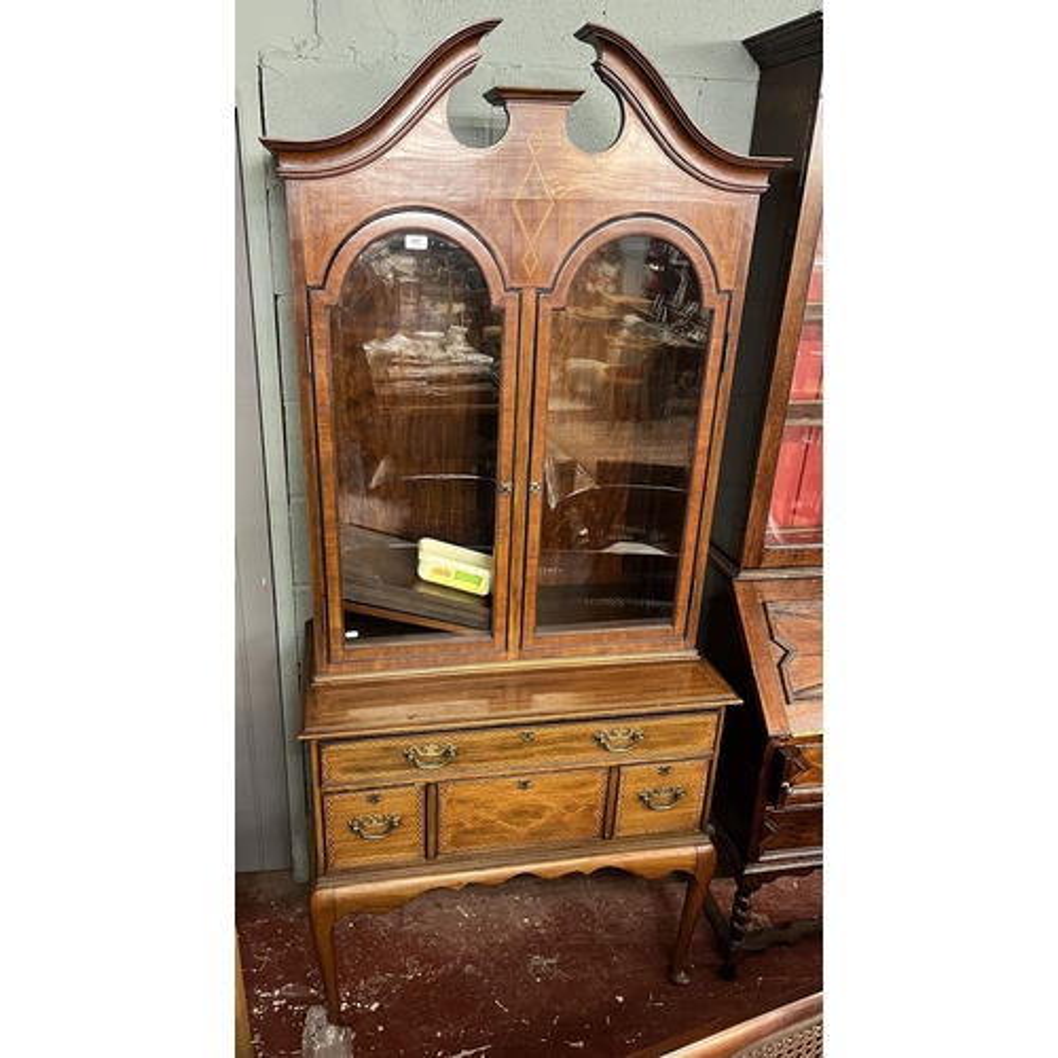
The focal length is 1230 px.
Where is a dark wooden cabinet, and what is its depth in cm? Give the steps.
Pixel: (511, 487)
Edges: (494, 22), (494, 877)
Size in pixels = 877 - 22 = 855 px
True size ≈ 183.2 cm
Depth = focal length · true size / size in pixels = 1230 · 183.2 / 855 = 263.6 cm
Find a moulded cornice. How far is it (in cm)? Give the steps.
Pixel: (388, 113)
Edges: (282, 176), (500, 20)
Size in pixels = √((500 - 282)² + (176 - 20)²) = 268 px
True size ≈ 50.2 cm
Depth = focal length · true size / size in pixels = 1230 · 50.2 / 268 = 230.4 cm
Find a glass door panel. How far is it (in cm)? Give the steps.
Pixel: (413, 439)
Edges: (413, 231), (417, 633)
Size in pixels = √((417 - 413)² + (633 - 231)²) = 402 px
True size ≈ 86.9 cm
Depth = focal length · true size / size in pixels = 1230 · 86.9 / 402 = 265.9 cm
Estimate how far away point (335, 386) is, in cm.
252.6
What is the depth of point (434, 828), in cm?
263.6
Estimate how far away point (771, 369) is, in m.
2.663
